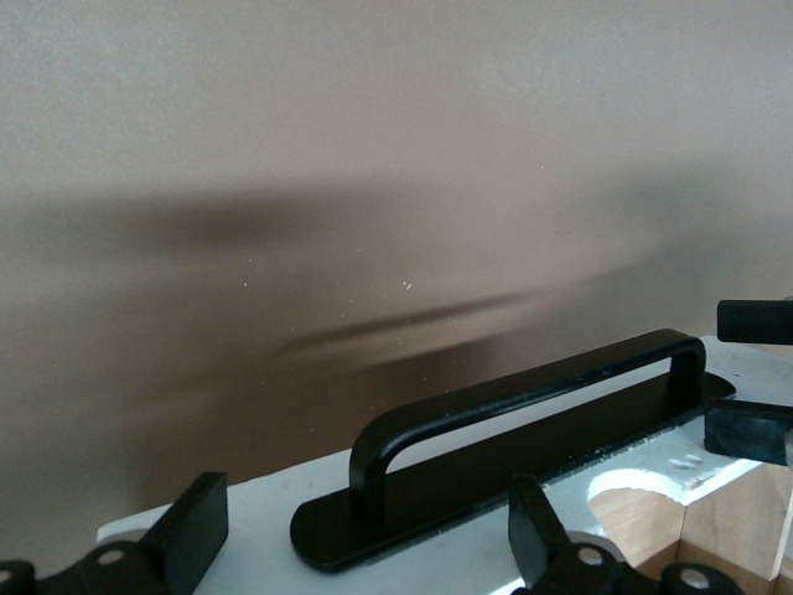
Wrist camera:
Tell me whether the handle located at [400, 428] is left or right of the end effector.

Right

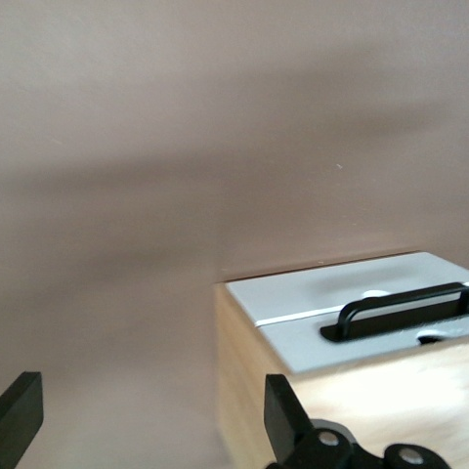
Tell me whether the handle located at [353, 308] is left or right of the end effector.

Right

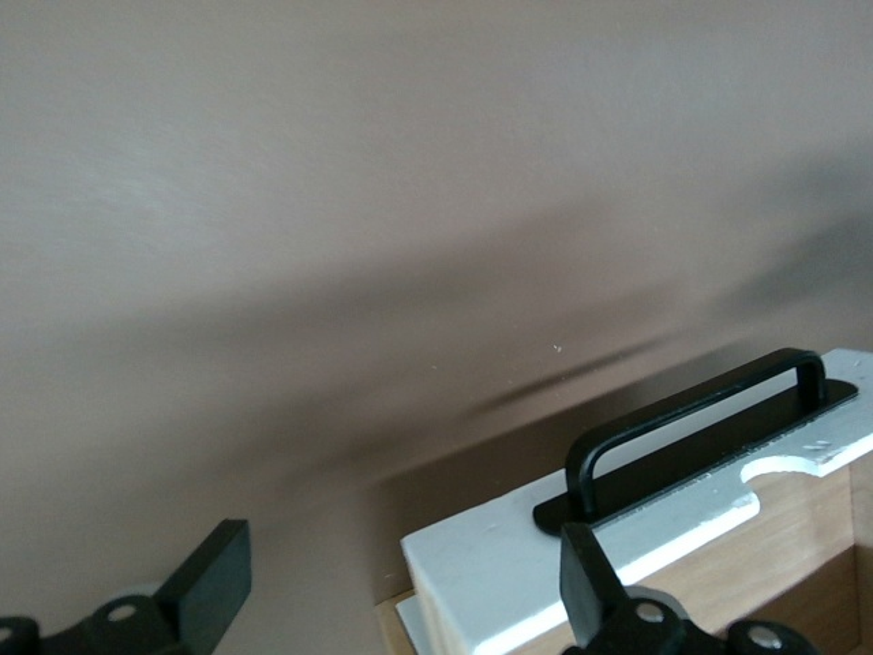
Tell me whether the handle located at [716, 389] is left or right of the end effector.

Right

